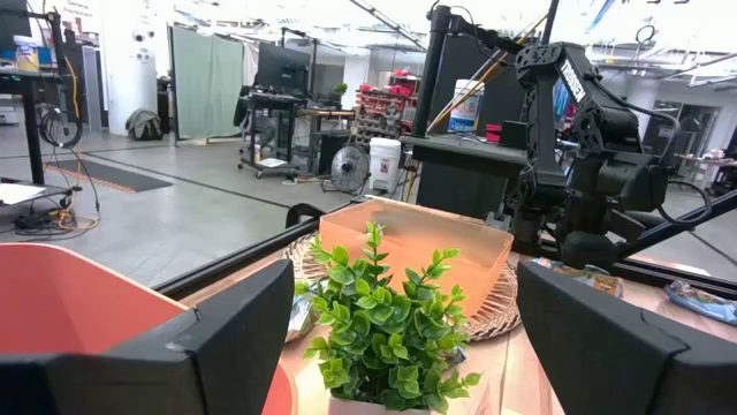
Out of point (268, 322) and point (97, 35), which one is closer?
point (268, 322)

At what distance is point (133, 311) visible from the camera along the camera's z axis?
0.761 feet

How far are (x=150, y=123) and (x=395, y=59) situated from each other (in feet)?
10.41

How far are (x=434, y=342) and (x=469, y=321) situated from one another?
0.836 ft

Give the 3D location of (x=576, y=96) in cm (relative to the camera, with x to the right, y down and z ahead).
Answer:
(30.6, -17.2, 55.3)

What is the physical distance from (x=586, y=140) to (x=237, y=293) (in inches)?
22.32

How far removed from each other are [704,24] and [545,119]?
4.94m

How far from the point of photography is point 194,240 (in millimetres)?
2376

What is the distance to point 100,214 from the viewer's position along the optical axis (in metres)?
2.60

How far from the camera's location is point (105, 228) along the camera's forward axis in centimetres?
240.1

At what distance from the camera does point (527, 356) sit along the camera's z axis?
412mm

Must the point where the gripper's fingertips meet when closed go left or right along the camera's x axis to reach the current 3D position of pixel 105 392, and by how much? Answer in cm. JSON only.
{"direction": "left", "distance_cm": 3.9}

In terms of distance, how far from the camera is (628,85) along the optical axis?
4327mm

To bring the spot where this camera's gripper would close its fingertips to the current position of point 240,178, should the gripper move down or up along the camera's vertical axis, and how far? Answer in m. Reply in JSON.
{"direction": "up", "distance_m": 0.345}

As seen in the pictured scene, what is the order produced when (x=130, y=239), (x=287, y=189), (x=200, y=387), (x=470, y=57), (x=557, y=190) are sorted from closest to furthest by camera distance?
(x=200, y=387), (x=557, y=190), (x=470, y=57), (x=130, y=239), (x=287, y=189)

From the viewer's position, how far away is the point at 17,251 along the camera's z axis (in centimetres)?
24.2

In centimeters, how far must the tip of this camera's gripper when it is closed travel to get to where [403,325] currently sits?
12.1

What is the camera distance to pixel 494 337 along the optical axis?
0.44m

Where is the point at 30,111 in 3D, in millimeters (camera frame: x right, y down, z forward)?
(-2217, -649, 2398)

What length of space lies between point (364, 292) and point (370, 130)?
12.767ft

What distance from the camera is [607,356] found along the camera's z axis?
71 millimetres

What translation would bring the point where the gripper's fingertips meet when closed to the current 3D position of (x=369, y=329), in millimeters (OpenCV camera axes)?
(-12, 53, 119)

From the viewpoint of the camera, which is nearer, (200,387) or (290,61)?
(200,387)

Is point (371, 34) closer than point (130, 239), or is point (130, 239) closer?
point (130, 239)

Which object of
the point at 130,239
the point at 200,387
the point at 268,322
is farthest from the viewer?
the point at 130,239

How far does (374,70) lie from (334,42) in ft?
2.05

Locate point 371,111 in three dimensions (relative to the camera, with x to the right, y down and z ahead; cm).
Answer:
(-0.4, -106.6, 398.2)
